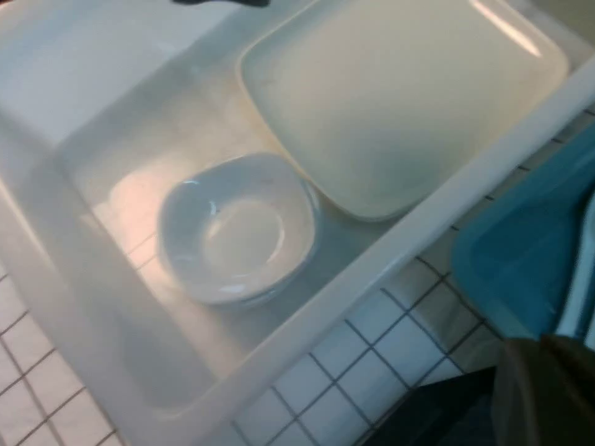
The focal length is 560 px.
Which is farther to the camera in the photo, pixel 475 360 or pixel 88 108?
pixel 88 108

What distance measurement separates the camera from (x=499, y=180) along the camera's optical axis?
0.34 m

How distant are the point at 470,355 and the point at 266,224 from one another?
0.641ft

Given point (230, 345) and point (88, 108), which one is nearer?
point (230, 345)

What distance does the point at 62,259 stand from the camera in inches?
15.50

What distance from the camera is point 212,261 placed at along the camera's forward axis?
47.3 cm

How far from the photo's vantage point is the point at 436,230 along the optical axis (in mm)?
334

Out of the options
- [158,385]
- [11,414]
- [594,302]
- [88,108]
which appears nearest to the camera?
[158,385]

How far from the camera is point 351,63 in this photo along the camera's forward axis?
539 millimetres

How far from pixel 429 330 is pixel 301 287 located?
0.11m

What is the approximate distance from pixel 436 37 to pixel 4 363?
0.49 m

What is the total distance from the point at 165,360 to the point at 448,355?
0.22m

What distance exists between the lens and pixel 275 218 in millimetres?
474

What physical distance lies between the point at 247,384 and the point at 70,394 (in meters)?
0.24

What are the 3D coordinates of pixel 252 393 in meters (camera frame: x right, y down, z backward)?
(-0.025, 0.096, -0.318)

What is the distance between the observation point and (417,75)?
0.52 meters

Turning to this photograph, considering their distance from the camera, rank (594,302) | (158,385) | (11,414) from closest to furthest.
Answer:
(158,385), (594,302), (11,414)

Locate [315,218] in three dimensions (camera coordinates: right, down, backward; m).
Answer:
(0.015, -0.003, -0.447)

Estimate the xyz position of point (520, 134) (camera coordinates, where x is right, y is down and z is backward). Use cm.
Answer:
(13.7, -5.4, -34.0)

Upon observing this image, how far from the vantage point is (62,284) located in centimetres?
36.6

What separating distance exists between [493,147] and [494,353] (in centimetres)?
17.8

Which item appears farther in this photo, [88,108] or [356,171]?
[88,108]

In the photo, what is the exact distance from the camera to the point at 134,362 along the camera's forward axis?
1.185 ft
